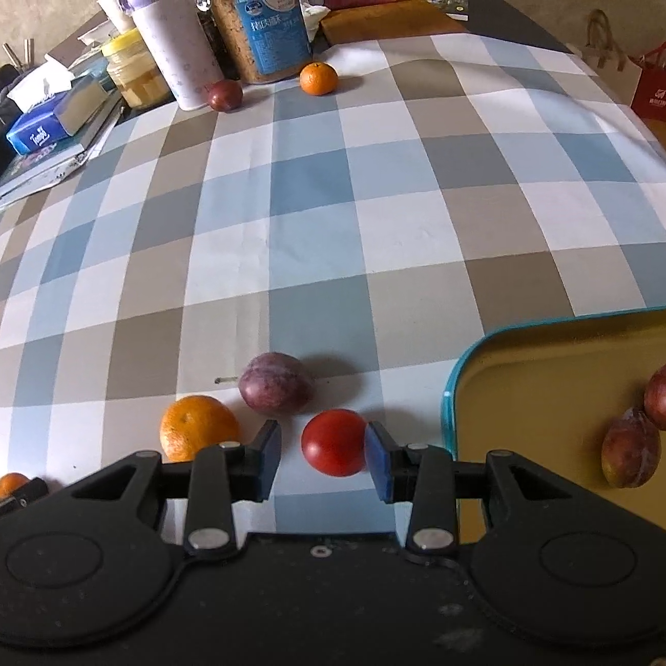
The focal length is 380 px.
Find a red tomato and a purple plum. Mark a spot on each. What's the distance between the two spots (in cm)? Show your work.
Red tomato: at (335, 442), depth ≈ 17.4 cm
Purple plum: at (275, 382), depth ≈ 19.0 cm
Difference in the image plane ≈ 4.0 cm
Depth difference = 19.0 − 17.4 = 1.6 cm
Straight-line distance = √(difference in the image plane² + depth difference²) = √(4.0² + 1.6²) = 4.3 cm
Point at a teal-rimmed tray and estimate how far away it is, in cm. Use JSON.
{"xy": [478, 354], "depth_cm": 18.1}
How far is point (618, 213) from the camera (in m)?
0.223
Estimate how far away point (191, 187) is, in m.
0.312
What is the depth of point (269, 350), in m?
0.233
